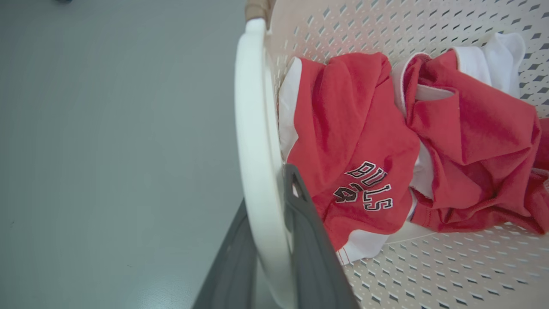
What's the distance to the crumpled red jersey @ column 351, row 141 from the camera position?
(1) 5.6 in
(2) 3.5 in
1
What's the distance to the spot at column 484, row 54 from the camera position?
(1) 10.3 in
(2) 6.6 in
2
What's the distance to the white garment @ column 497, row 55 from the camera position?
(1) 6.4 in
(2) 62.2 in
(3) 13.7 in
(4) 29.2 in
1
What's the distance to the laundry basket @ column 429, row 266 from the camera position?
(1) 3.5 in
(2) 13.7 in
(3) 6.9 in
3
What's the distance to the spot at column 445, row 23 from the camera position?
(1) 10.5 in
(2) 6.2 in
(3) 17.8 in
2
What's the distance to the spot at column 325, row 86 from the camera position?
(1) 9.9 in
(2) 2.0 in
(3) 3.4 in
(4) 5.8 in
4
